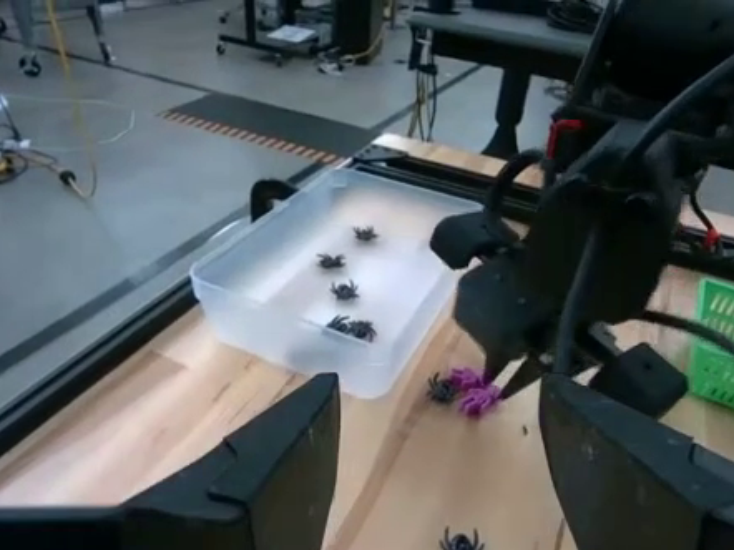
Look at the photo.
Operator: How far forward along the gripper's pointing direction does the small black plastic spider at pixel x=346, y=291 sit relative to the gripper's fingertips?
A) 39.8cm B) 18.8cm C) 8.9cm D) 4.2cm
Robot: A)
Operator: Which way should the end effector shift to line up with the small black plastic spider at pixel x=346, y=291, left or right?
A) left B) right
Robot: A)
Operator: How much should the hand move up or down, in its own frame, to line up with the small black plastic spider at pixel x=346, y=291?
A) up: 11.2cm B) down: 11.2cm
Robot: B)
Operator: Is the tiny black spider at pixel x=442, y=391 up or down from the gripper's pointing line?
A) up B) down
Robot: B)
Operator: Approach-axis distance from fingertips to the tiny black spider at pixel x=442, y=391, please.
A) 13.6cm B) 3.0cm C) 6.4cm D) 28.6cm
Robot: D)
